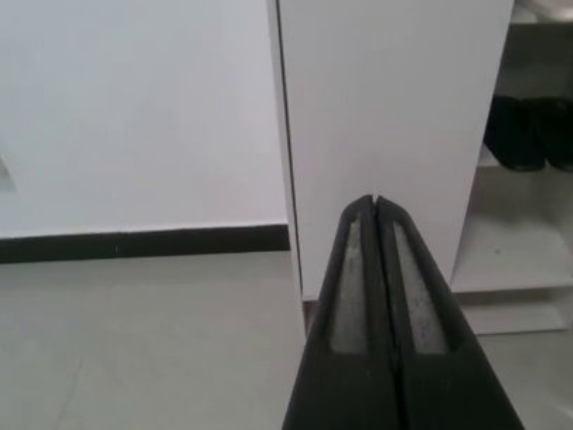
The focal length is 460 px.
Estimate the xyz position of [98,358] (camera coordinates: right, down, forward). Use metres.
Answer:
(-0.319, 0.245, 0.818)

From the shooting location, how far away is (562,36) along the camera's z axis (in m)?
0.688

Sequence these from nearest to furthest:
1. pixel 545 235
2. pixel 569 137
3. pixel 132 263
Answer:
1. pixel 569 137
2. pixel 545 235
3. pixel 132 263

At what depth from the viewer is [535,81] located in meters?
0.731

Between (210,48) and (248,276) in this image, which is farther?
(248,276)

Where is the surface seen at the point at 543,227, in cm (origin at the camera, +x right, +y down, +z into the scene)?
(45.5, 2.1, 77.7)

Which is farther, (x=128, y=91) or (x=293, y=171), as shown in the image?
(x=128, y=91)

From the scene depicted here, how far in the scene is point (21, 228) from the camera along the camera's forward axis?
952 millimetres

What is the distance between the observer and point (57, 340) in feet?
2.806

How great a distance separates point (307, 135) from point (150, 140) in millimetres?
407

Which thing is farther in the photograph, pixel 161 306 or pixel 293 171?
pixel 161 306

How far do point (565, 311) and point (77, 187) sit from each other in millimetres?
895

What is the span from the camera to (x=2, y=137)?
829 millimetres

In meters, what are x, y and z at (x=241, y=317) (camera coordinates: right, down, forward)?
(-0.082, 0.188, 0.855)

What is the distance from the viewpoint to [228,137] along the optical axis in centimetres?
81.8

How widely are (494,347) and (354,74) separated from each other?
1.816ft

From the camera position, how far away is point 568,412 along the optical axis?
2.187 ft

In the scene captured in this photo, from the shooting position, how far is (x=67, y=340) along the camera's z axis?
85.5 cm

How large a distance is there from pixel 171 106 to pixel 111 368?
1.463 feet

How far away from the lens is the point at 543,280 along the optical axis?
2.275 ft

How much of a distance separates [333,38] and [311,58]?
2.7cm

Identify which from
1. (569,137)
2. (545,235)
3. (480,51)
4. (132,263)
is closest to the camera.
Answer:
(480,51)

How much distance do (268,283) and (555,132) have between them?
1.841 ft
